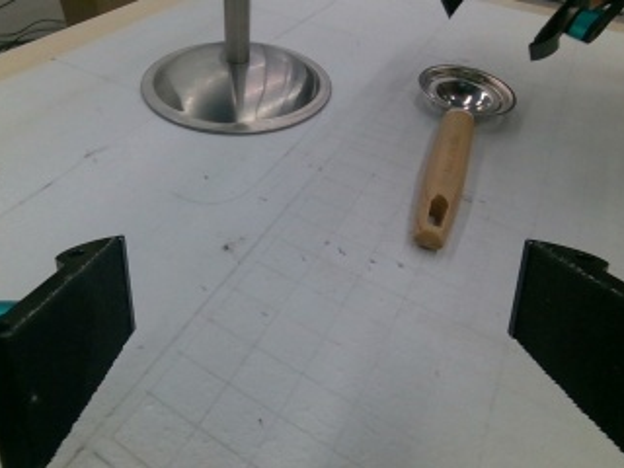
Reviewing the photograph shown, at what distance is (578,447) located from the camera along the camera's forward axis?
0.166 metres

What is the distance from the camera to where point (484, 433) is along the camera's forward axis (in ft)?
0.540

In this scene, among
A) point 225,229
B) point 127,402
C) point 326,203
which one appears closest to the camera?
point 127,402

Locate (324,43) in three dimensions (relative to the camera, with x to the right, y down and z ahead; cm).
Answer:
(1.2, -18.9, 42.1)

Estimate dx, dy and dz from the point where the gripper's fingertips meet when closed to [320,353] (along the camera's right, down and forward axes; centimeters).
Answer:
(0.3, 4.3, 6.5)

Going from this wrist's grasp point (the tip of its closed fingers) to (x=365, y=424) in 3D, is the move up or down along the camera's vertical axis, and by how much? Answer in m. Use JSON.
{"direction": "down", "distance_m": 0.064}

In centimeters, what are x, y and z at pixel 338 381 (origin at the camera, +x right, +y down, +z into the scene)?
(1.0, 5.9, 17.1)

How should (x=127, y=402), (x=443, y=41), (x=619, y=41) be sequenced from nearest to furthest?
1. (x=127, y=402)
2. (x=443, y=41)
3. (x=619, y=41)

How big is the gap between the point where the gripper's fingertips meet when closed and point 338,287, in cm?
9.5

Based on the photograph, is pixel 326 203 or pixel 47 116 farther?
pixel 47 116

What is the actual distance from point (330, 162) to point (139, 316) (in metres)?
0.156

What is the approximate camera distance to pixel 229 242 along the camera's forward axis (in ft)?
0.714

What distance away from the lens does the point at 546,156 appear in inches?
12.29

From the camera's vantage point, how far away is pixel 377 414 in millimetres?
164

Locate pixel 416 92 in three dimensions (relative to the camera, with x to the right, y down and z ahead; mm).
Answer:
(87, -119, 364)

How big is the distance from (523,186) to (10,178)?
31.5 centimetres

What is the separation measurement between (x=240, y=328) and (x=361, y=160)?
0.149 m

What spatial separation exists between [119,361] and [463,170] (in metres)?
0.215

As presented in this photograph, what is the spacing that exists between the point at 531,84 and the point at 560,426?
0.325 meters

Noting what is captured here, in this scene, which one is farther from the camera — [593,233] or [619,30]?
[619,30]

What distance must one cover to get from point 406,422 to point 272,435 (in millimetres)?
51

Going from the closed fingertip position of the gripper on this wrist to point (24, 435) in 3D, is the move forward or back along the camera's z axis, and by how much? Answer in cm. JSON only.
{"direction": "back", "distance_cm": 5.5}

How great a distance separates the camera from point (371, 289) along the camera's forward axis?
0.207 m

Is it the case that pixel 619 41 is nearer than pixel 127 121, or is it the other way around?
pixel 127 121

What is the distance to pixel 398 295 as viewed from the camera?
20.7 cm

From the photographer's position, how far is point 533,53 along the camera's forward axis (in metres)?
0.261

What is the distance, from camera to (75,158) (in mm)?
252
